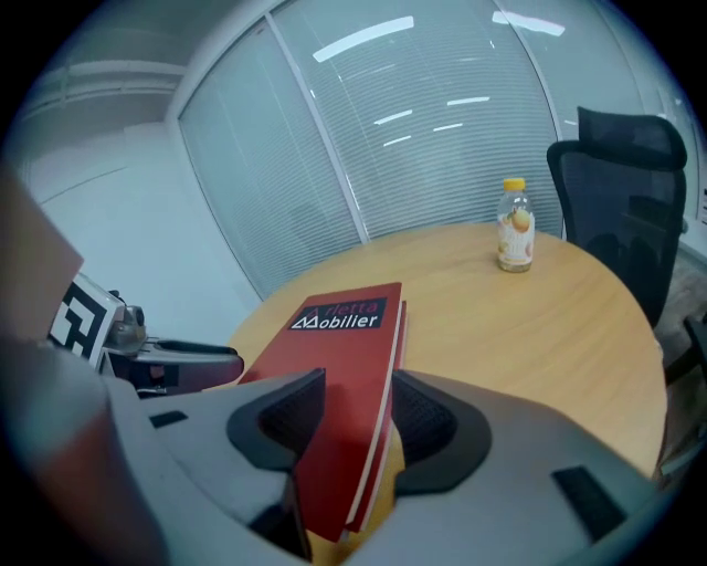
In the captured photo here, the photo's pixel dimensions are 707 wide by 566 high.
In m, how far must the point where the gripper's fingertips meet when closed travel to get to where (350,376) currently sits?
0.029

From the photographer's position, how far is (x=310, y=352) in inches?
6.52

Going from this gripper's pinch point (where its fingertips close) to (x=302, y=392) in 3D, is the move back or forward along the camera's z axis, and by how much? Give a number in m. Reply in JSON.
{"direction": "back", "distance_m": 0.024}

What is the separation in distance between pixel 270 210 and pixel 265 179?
186mm

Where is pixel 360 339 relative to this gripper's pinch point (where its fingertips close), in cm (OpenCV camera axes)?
(1.3, -0.2, 5.2)

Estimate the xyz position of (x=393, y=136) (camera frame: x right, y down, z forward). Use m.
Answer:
(0.166, -0.649, 0.561)

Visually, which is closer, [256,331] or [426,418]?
[426,418]

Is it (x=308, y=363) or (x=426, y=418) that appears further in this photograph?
(x=308, y=363)

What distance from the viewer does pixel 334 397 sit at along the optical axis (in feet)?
0.388

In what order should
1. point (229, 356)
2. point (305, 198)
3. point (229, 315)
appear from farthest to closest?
point (229, 315) > point (305, 198) > point (229, 356)

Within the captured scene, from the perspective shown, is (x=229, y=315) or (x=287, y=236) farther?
(x=229, y=315)

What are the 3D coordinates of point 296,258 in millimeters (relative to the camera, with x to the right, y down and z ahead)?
(-380, -194, 1042)

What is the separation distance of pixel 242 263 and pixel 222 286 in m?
0.250

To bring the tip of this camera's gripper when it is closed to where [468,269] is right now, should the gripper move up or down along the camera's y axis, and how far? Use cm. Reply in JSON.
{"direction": "up", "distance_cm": 9.3}

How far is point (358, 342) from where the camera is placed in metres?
0.157

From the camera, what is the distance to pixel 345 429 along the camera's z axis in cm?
9.0

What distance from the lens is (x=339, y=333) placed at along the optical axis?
0.178 m

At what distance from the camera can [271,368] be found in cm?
14.6

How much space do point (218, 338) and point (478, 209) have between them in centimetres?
186.1

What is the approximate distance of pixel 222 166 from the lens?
79.0 centimetres

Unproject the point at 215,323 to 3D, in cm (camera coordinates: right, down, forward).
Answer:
(-108.8, 27.7, 107.0)

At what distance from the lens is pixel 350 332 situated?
174 mm

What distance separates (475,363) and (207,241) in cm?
164.1

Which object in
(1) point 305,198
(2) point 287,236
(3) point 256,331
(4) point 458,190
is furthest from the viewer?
(2) point 287,236

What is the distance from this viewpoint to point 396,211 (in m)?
0.740

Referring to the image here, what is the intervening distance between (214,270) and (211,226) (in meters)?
0.358

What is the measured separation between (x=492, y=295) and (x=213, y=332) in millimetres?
1586
